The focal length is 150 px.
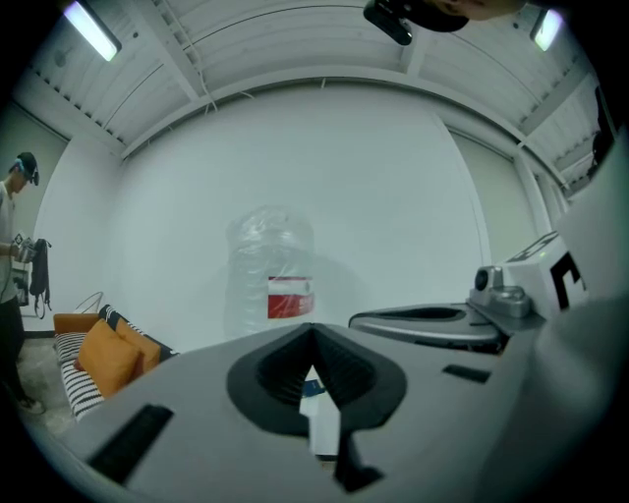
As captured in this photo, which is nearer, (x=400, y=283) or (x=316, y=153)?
(x=400, y=283)

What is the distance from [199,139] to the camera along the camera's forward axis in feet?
3.024

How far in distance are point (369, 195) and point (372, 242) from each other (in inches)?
9.29

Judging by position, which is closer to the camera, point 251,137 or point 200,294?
point 200,294

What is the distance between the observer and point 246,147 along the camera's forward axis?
819mm

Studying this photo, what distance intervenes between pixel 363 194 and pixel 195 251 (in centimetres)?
95.8

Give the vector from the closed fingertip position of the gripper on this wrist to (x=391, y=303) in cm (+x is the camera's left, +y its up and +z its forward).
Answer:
(-32.7, -17.5, 46.4)

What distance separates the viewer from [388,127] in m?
0.770

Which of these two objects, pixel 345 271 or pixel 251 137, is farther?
pixel 251 137

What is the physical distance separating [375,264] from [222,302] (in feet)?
2.429

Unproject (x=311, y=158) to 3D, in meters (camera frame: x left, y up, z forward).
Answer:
(0.016, 0.512, 0.749)

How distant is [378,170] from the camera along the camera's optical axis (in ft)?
2.312

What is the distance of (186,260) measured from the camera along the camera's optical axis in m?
0.702

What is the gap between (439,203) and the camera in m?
0.646

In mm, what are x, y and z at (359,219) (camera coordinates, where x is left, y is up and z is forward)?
(-210, 142, 659)

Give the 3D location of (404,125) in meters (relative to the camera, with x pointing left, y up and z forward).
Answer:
(-0.648, 0.897, 0.770)

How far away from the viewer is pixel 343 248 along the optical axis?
2.096 ft

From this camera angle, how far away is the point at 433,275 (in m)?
0.580

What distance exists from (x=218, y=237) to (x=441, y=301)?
116.2 centimetres

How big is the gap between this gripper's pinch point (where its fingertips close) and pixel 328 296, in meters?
0.516

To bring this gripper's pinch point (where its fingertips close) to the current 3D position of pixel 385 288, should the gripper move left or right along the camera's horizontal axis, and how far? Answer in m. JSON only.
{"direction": "right", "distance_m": 0.301}

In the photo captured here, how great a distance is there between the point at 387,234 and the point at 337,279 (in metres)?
0.311

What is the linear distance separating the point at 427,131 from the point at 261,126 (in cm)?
121.9

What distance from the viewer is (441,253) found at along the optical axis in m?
0.597

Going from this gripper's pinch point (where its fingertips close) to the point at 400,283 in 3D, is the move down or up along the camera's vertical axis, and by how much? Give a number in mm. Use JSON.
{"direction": "down", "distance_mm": 93}
